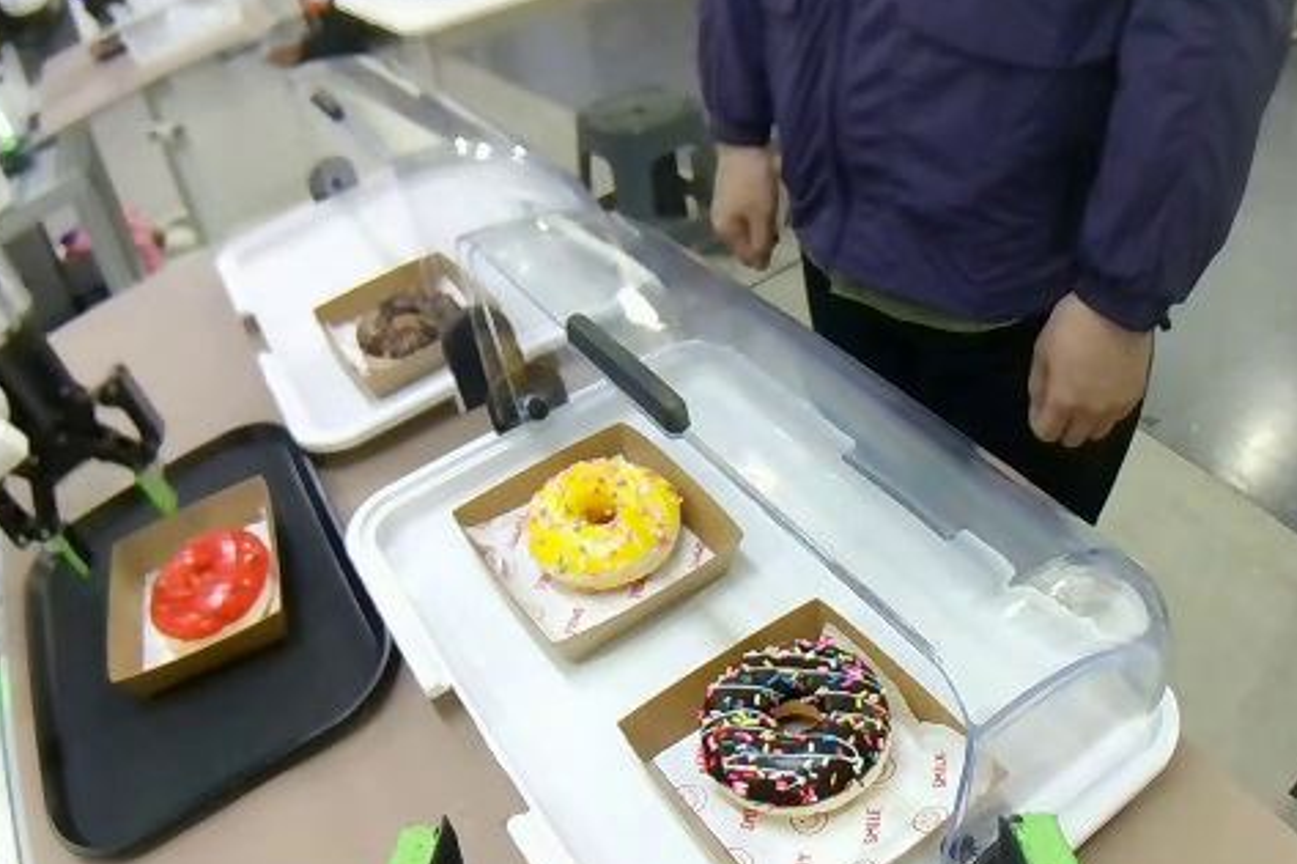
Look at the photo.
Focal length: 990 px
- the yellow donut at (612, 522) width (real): 93 millimetres
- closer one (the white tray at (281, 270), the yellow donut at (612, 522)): The yellow donut
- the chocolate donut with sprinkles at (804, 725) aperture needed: 91 millimetres
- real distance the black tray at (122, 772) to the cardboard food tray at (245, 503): 220 millimetres
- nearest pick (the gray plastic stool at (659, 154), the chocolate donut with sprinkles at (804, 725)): The chocolate donut with sprinkles
